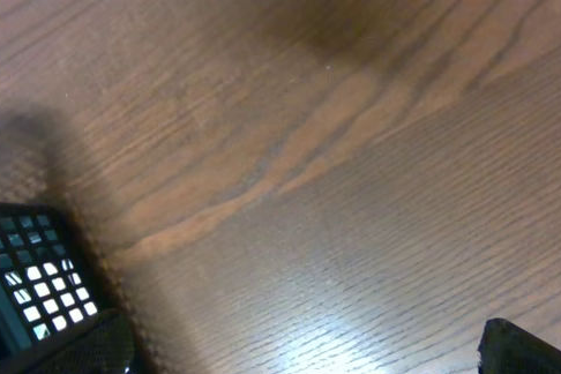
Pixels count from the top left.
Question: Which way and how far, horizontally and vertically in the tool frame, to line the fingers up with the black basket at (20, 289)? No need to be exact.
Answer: left 0.17 m; down 0.07 m

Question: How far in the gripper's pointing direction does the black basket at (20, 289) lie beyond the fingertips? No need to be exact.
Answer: 0.11 m

